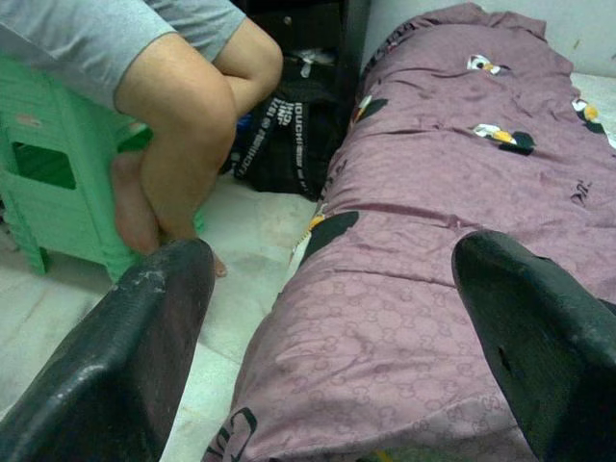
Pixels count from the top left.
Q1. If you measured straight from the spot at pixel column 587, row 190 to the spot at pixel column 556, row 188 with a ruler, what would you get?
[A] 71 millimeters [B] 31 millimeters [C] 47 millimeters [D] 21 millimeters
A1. C

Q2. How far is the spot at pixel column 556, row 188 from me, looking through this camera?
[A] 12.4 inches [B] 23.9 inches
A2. B

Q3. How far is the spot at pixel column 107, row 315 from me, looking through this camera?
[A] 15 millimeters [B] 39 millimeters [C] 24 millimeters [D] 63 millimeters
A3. D

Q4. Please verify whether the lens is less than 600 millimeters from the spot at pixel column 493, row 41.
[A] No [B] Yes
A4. A

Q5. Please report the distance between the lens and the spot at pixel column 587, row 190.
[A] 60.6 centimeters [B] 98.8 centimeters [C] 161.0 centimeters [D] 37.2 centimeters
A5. A

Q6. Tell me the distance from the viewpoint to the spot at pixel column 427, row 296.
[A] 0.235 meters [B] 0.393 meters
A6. B

